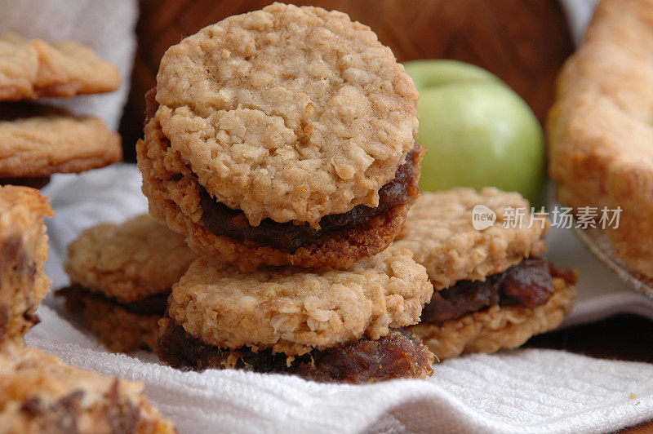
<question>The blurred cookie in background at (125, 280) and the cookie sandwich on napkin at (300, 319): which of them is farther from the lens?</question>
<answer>The blurred cookie in background is farther.</answer>
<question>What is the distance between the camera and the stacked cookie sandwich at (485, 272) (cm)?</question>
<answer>Looks like 27.4 centimetres.</answer>
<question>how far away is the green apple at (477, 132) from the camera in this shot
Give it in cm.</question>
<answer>The green apple at (477, 132) sits about 36.5 centimetres away.</answer>
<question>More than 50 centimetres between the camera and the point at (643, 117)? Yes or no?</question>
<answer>No</answer>
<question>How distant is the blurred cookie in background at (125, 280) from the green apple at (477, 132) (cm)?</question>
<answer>Straight line: 14.9 centimetres.</answer>
